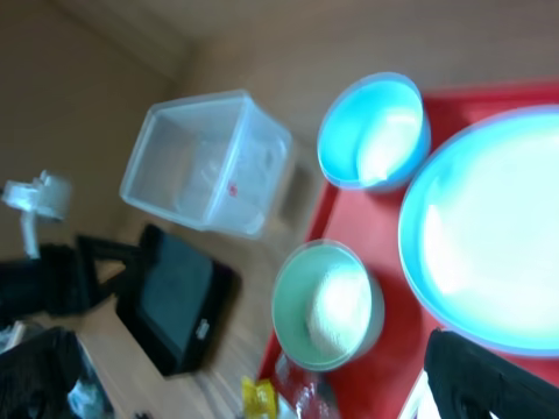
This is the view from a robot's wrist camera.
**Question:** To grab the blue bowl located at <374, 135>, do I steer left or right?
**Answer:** right

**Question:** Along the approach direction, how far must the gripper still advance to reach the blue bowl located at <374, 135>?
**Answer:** ~14.0 inches

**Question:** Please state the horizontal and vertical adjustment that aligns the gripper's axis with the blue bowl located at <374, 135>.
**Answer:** right: 5.4 inches; down: 1.3 inches

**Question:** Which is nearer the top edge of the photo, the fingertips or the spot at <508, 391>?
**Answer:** the fingertips

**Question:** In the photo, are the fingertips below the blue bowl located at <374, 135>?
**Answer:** yes

